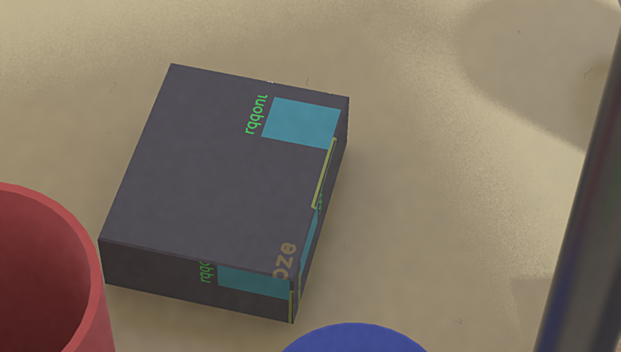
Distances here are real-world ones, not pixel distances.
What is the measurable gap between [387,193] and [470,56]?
0.09 m

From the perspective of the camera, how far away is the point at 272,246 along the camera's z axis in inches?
20.30

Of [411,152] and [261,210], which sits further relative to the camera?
[411,152]

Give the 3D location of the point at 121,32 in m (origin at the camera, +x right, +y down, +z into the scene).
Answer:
(-0.085, -0.064, 0.624)

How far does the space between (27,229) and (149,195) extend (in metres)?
0.09

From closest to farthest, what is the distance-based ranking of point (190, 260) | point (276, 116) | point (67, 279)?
point (67, 279)
point (190, 260)
point (276, 116)

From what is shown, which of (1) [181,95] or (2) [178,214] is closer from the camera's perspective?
(2) [178,214]

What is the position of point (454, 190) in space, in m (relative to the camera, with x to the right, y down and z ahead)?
(0.059, 0.006, 0.572)

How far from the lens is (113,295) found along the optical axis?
0.54 meters

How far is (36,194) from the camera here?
0.43 m

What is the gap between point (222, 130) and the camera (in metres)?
0.55

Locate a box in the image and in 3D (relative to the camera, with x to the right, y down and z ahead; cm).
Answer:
(226, 193), at (-3.2, 0.7, 53.1)

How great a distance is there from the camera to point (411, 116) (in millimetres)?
596

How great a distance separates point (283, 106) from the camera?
55.8 cm

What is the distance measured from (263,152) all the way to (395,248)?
0.07m

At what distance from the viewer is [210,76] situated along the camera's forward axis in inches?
22.34

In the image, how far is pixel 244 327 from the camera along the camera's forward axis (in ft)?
1.74
